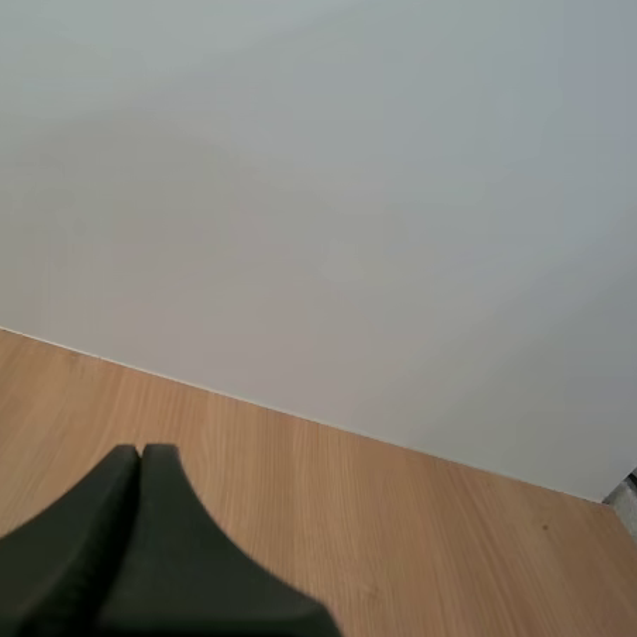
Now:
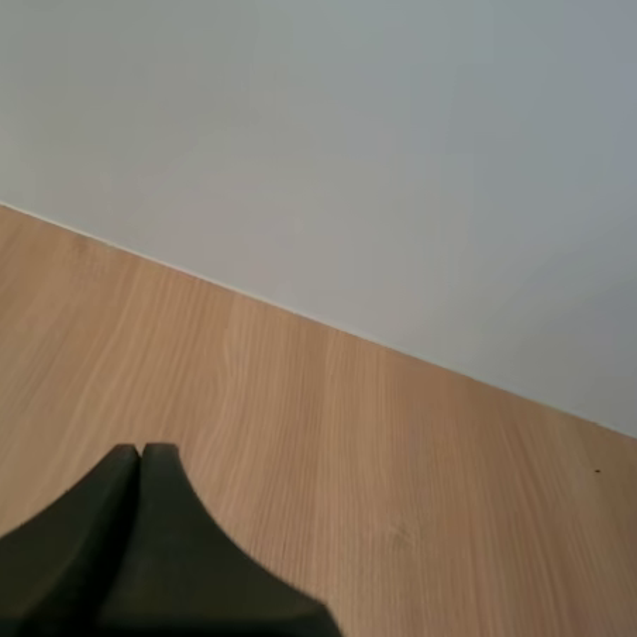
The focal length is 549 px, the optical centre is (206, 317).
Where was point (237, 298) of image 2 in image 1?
[211, 397]
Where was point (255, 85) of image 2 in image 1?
[212, 221]
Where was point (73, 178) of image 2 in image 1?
[65, 303]
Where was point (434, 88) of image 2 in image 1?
[348, 215]
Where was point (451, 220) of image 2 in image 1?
[380, 315]
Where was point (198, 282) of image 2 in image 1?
[175, 386]
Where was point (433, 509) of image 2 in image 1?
[401, 569]
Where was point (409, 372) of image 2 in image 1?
[368, 452]
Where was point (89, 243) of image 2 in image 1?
[79, 357]
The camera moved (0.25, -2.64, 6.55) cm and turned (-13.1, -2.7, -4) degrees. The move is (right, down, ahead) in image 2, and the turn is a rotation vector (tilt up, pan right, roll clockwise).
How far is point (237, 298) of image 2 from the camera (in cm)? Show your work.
Same point in image 1: (211, 397)
Lens distortion: small
Without the rotation = (211, 397) rotated by (13.1, 2.7, 4) degrees = (236, 272)
Parallax in y = 272 - 298 = -26 px
Pixels from centre = 272 - 317 = -45 px
Depth = (focal length * move down - pixels from centre * move ahead) / parallax = (549 * (-2.64) - (-45) * 6.55) / (-26) = (-1449.36 - (-294.75)) / (-26) = -1154.61 / (-26) = 44.4 cm
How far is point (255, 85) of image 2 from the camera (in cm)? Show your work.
Same point in image 1: (212, 221)
Lens distortion: small
Without the rotation = (212, 221) rotated by (13.1, 2.7, 4) degrees = (251, 85)
Parallax in x = 251 - 255 = -4 px, too small to triangulate
Estimated depth ≈ 33.4 cm
